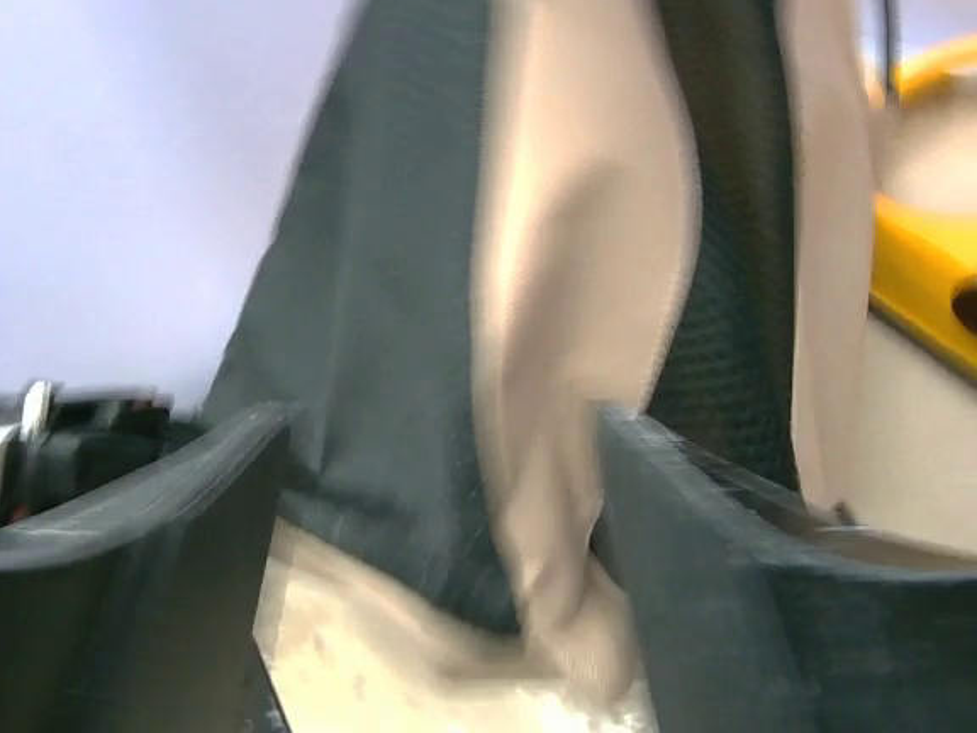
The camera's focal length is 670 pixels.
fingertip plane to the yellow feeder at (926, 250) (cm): 20.5
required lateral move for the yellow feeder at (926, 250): right
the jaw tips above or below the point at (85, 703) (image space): above
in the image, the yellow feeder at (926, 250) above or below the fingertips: above
